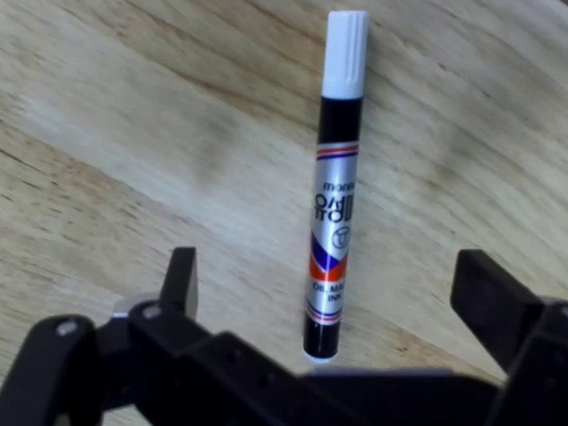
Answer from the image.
To grasp the marker at x=335, y=185, the gripper must open about 15 millimeters.
In the real world, the longest dimension of the marker at x=335, y=185 is about 143 millimeters.
The table at x=13, y=100 has a depth from the camera of 187 millimeters.
